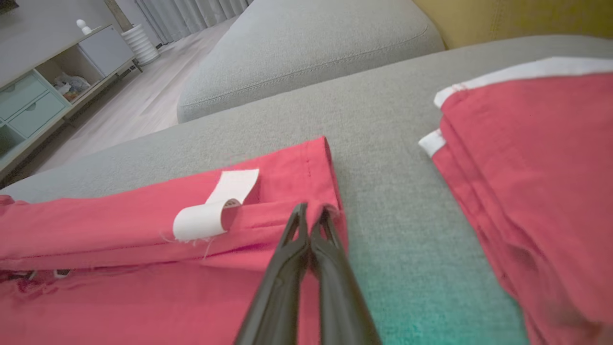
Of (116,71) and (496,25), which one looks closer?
(496,25)

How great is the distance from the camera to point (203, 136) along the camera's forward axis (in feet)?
0.834

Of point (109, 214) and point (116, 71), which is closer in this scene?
point (109, 214)

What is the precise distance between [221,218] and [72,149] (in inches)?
85.42

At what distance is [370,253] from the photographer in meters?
0.118

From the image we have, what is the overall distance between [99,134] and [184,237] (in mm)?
2045

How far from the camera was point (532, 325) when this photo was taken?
7.9cm

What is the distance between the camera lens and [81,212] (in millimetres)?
176

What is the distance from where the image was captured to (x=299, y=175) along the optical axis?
13.5 centimetres

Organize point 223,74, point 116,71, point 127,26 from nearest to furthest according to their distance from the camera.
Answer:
point 223,74, point 116,71, point 127,26

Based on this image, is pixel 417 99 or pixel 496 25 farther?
pixel 496 25

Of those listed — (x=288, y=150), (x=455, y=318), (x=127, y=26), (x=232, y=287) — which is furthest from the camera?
(x=127, y=26)

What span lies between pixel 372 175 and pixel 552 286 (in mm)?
95

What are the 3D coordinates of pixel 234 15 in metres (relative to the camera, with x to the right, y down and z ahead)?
(-0.915, -2.217, 2.911)

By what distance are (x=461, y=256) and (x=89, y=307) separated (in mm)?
203

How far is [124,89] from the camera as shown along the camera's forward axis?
218.6 cm

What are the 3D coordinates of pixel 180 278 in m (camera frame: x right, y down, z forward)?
(-0.068, 0.047, 0.127)

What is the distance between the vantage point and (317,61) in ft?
1.330

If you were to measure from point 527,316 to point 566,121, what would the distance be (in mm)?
82

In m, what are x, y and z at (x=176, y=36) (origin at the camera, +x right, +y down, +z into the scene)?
(-1.740, -2.073, 3.069)

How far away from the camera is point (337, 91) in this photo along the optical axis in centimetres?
24.4

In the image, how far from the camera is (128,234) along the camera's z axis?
0.117 m

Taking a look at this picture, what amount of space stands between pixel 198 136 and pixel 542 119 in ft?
0.906
